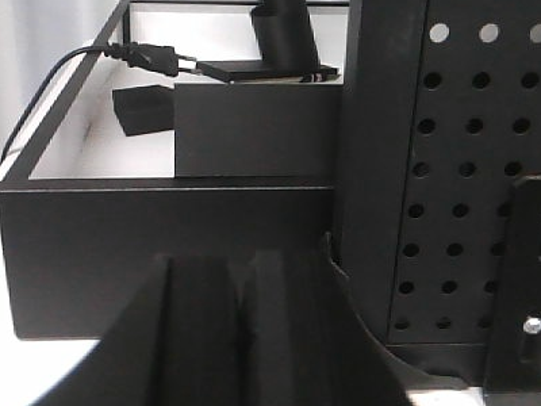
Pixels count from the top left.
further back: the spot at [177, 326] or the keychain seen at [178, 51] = Not visible.
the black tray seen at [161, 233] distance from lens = 27.1 cm.
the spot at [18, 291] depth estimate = 27.7 cm.
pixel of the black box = [256, 130]
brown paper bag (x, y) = Can't see any brown paper bag.
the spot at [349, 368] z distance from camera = 8.2 cm.
